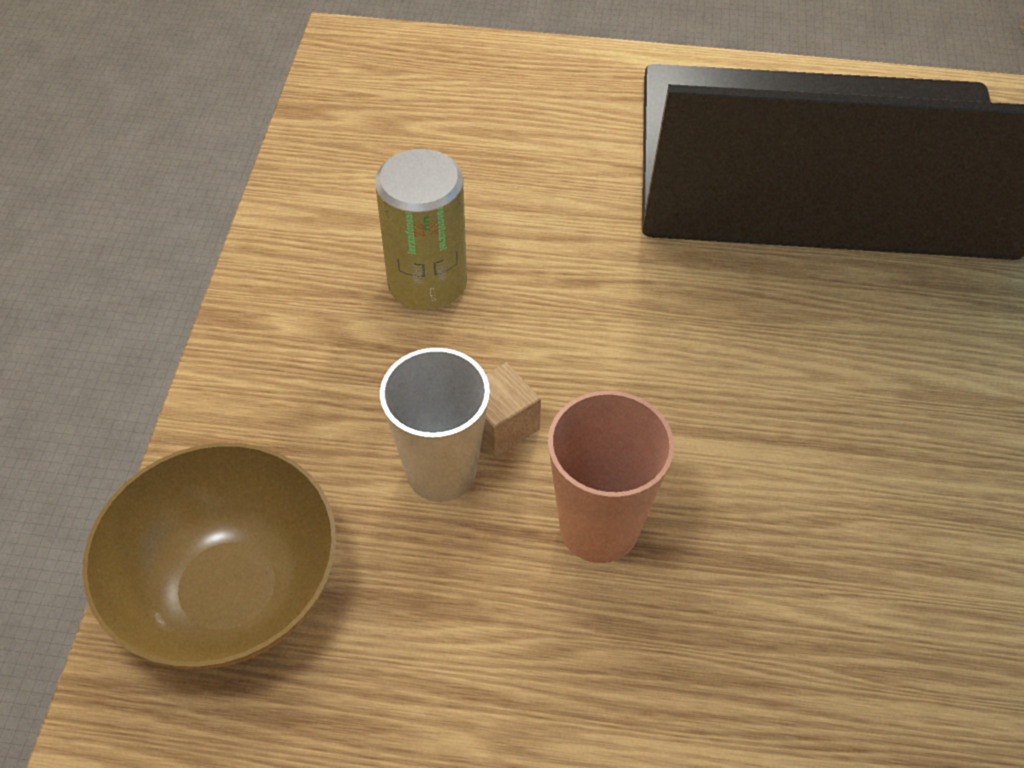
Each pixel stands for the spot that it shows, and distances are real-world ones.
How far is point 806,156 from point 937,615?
0.342 m

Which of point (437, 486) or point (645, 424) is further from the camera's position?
point (437, 486)

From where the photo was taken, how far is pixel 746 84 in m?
1.095

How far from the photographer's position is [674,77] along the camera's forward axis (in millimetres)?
1100

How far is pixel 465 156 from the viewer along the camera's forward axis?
105.2cm

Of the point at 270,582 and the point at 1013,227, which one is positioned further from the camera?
the point at 1013,227

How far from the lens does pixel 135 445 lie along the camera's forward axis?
162.7cm

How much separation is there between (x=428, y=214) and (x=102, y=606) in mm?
352

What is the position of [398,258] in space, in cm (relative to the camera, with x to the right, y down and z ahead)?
(-8.8, -9.7, 89.7)

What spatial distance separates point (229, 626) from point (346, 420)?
182 millimetres

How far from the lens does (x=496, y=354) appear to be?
3.016 ft

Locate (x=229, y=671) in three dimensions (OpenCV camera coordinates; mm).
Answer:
(-186, 190, 764)

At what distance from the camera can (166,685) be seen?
0.758 metres

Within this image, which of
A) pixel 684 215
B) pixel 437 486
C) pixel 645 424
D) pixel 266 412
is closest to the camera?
pixel 645 424

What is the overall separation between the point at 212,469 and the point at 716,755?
0.389 meters

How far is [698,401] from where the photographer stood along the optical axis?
894 millimetres

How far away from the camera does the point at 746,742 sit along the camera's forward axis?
0.738 meters
